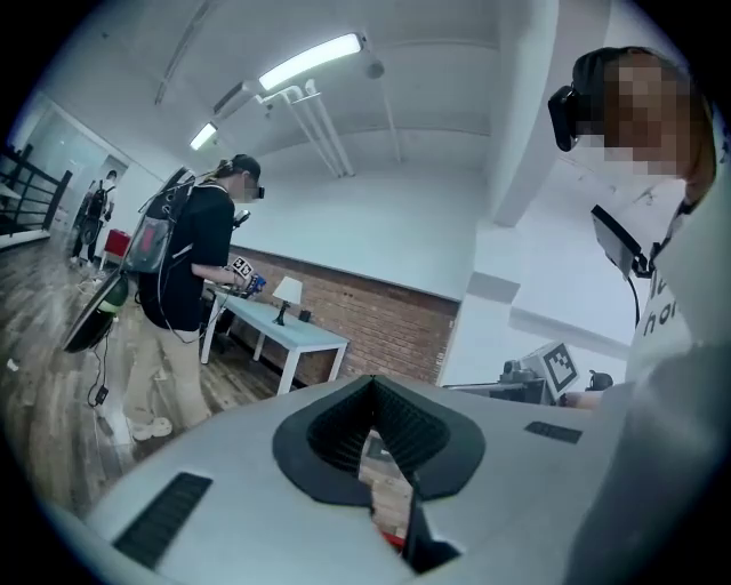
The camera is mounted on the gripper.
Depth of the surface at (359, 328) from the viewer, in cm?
173 cm

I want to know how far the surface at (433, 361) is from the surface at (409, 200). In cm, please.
171 cm

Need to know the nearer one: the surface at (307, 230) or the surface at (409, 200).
the surface at (409, 200)

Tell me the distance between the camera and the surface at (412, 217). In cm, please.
174 cm

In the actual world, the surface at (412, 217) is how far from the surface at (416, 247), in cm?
37 cm

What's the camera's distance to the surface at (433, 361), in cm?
146 cm

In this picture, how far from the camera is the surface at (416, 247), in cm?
165 cm

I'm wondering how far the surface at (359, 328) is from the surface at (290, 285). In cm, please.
81 cm

